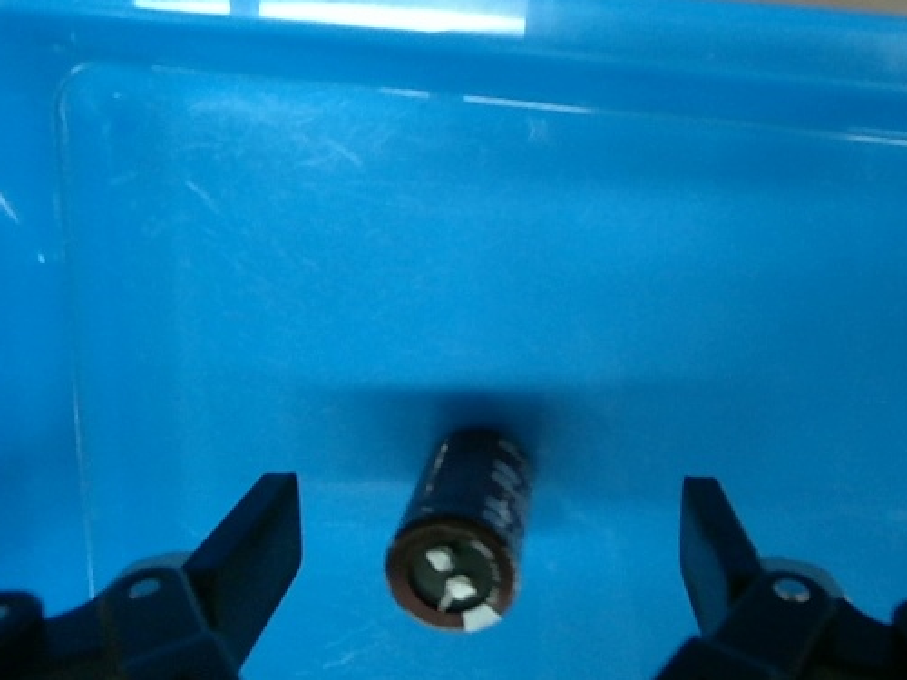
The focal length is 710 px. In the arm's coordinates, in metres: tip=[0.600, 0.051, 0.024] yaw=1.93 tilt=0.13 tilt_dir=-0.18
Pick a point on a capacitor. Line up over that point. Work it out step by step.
Capacitor: at (465, 530)
Going straight down, the gripper lands at: (489, 522)
Offset right in the image ≈ -0.003 m
Offset up in the image ≈ 0.006 m
Image right, in the arm's axes = (cos(yaw), sin(yaw)) = (cos(1.93), sin(1.93)) = (-0.352, 0.936)
Image up, in the arm's axes = (-sin(yaw), cos(yaw)) = (-0.936, -0.352)
Move = offset right × image right + offset up × image up = -0.003 × (-0.352, 0.936) + 0.006 × (-0.936, -0.352) = (-0.005, -0.005) m
Target = tip + move = (0.600, 0.051) + (-0.005, -0.005) = (0.595, 0.046) m
Distance to move = √((-0.005)² + (-0.005)²) = 0.007 m
Lined up before the move (within 0.02 m)? 0.007 < 0.02, so yes
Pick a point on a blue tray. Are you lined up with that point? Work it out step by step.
Blue tray: at (710, 231)
Going straight down, the gripper lands at: (489, 522)
Offset right in the image ≈ 0.054 m
Offset up in the image ≈ 0.064 m
Image right, in the arm's axes = (cos(yaw), sin(yaw)) = (cos(1.93), sin(1.93)) = (-0.352, 0.936)
Image up, in the arm's axes = (-sin(yaw), cos(yaw)) = (-0.936, -0.352)
Move = offset right × image right + offset up × image up = 0.054 × (-0.352, 0.936) + 0.064 × (-0.936, -0.352) = (-0.079, 0.028) m
Target = tip + move = (0.600, 0.051) + (-0.079, 0.028) = (0.521, 0.079) m
Distance to move = √((-0.079)² + 0.028²) = 0.084 m
Lined up (within 0.02 m)? 0.084 ≥ 0.02, so no
